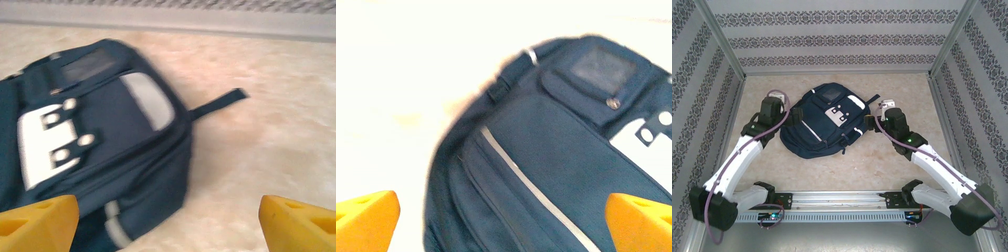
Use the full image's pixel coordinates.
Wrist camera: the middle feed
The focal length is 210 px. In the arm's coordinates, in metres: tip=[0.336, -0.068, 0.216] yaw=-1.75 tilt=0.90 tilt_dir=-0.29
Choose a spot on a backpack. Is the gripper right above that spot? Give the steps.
Backpack: pixel (556, 158)
Going straight down, the gripper lands at: (482, 215)
Offset right in the image: about 0.085 m
Offset up in the image: about 0.064 m
Image right, in the arm's axes = (cos(yaw), sin(yaw)) = (cos(-1.75), sin(-1.75)) = (-0.178, -0.984)
Image up, in the arm's axes = (-sin(yaw), cos(yaw)) = (0.984, -0.178)
Move = offset right * image right + offset up * image up = 0.085 * (-0.178, -0.984) + 0.064 * (0.984, -0.178) = (0.048, -0.095) m
Target = tip + move = (0.336, -0.068) + (0.048, -0.095) = (0.384, -0.163) m
Length of the move = sqrt(0.048^2 + (-0.095)^2) = 0.106 m
Lined up (within 0.02 m)? 0.106 >= 0.02, so no
